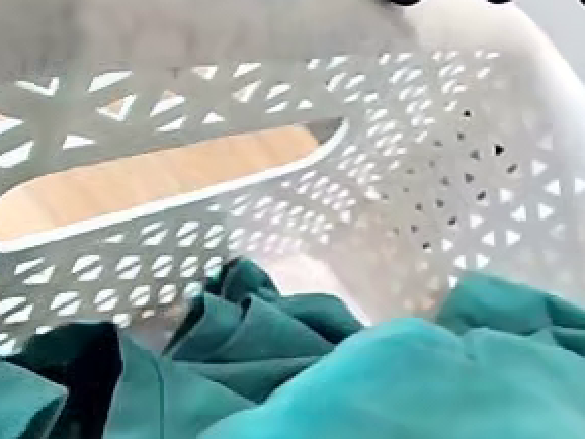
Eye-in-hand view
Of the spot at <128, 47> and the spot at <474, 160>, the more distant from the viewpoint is the spot at <474, 160>.
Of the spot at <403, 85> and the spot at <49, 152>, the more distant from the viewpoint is the spot at <403, 85>.
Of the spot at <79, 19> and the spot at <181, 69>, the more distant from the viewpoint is the spot at <181, 69>.
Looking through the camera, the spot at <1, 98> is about 4.1 in away.
